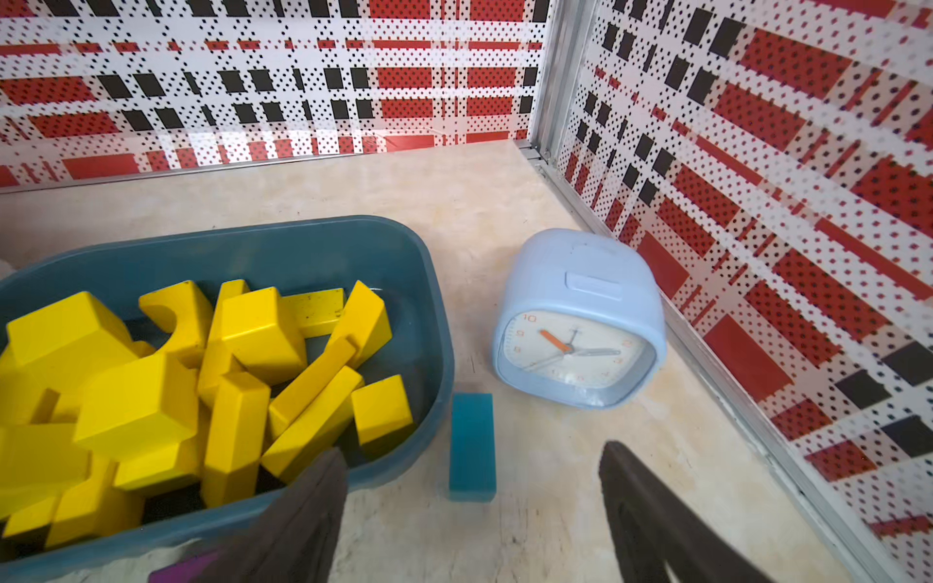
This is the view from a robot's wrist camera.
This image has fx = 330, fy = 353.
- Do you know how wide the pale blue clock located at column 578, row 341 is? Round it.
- Something like 8 centimeters.
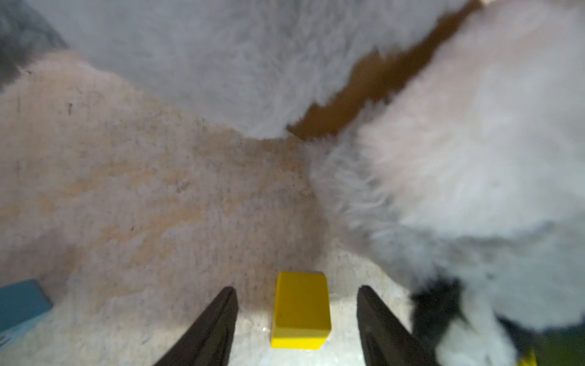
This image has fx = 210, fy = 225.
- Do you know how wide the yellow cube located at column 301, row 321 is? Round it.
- Something like 3 centimeters.
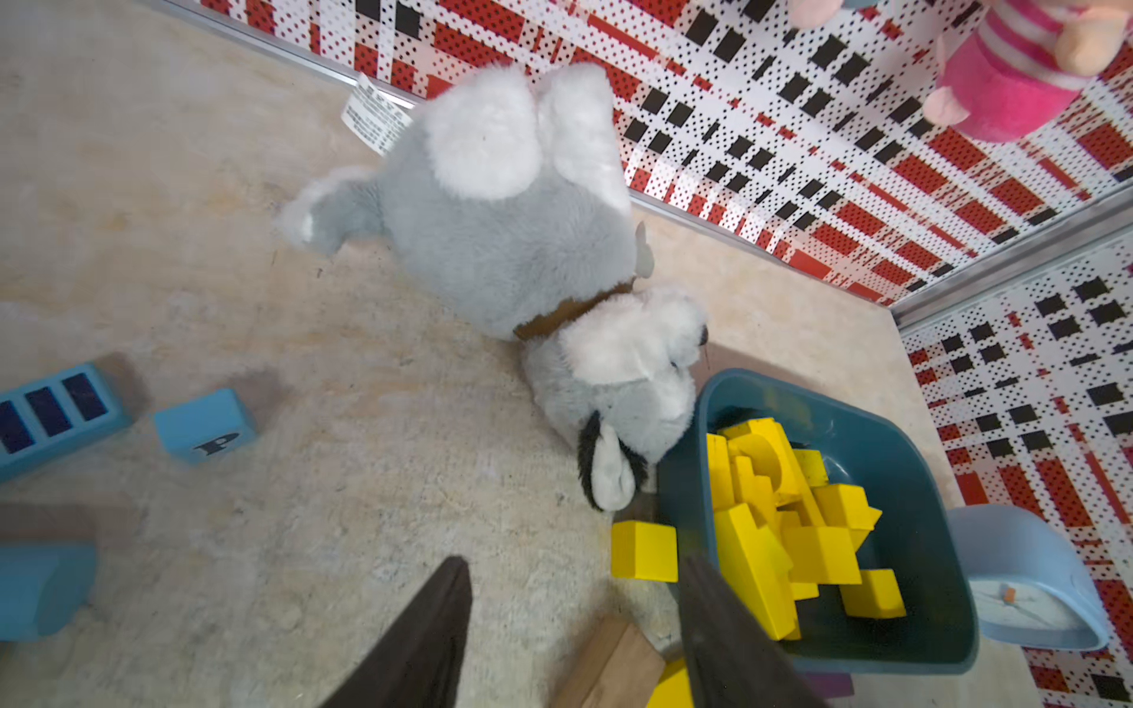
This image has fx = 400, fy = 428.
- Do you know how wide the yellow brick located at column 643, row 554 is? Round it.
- Something like 4 centimeters.
